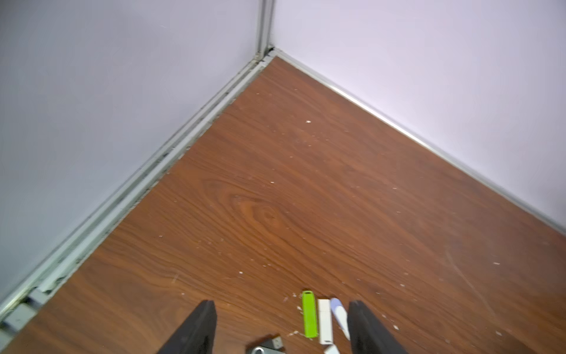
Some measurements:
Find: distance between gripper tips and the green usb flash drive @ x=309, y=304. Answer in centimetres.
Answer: 24.0
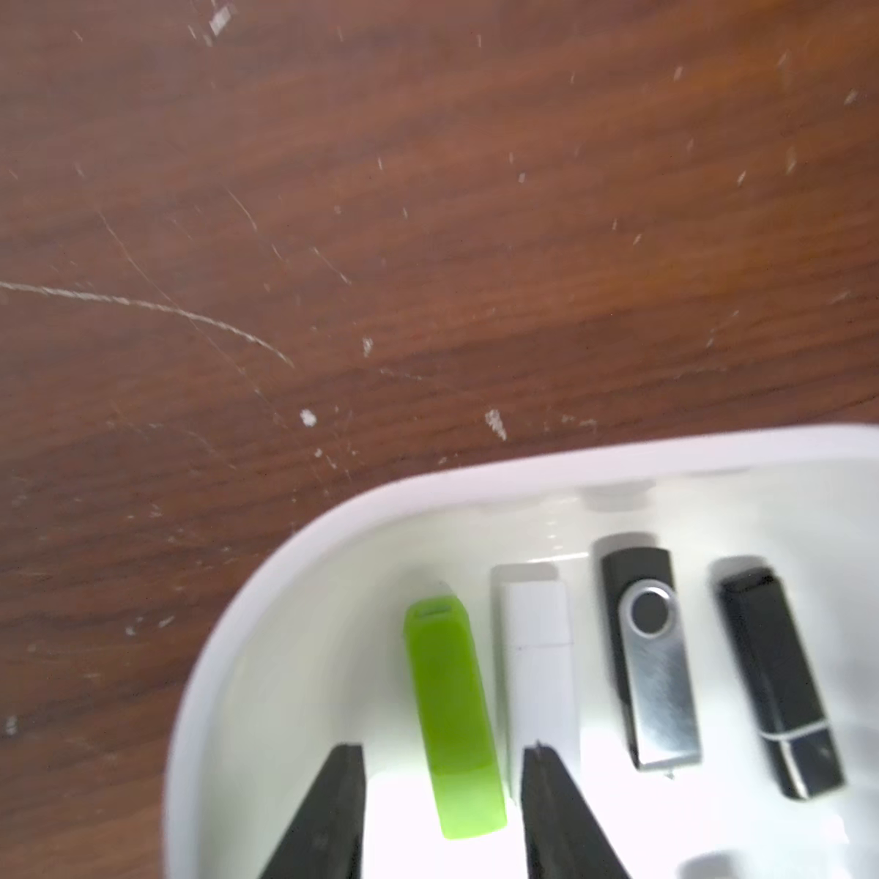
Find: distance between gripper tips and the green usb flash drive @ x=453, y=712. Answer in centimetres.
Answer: 3.2
